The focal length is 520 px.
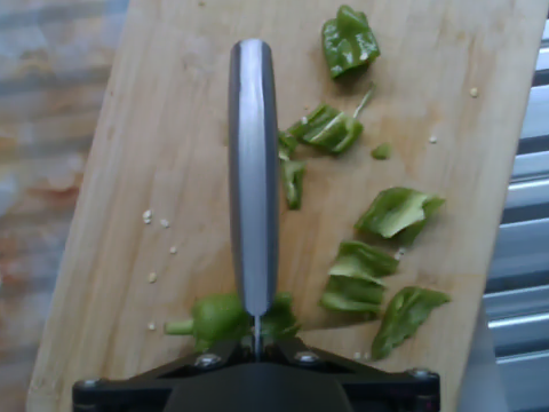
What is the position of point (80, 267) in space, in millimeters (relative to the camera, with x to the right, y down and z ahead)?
(-111, 35, 296)

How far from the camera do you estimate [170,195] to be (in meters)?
0.295

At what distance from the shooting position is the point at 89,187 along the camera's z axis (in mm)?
296

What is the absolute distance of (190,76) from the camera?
0.296 metres

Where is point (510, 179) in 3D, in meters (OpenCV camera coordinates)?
(0.143, -0.016, 0.315)

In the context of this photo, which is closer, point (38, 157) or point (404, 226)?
point (404, 226)

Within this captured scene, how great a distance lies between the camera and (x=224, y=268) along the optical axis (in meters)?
0.295

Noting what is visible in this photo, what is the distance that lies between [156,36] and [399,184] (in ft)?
0.538

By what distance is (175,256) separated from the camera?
0.295m

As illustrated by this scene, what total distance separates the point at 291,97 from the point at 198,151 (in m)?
0.062

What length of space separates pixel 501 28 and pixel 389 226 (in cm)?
13.1

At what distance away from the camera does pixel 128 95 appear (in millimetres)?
296

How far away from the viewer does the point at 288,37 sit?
29.7 cm

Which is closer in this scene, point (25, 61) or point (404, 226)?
point (404, 226)

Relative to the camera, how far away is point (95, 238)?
296 mm

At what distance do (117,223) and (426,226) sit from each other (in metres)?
0.176

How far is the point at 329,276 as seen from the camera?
0.292 m

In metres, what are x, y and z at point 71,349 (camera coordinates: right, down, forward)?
(-0.116, 0.082, 0.296)
